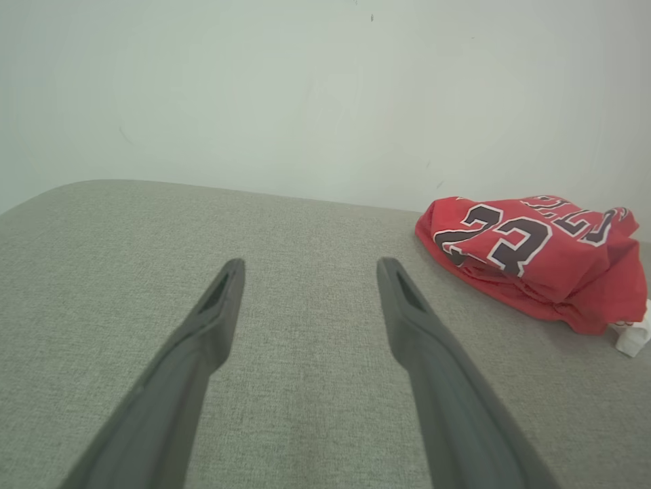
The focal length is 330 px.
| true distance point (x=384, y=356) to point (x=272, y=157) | 466 mm |
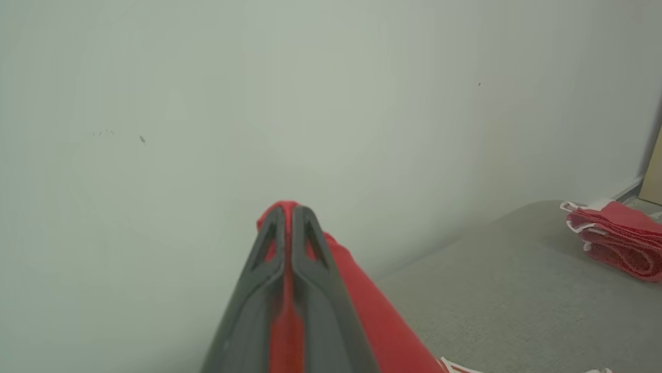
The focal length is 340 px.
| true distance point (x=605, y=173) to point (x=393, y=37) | 919 mm |
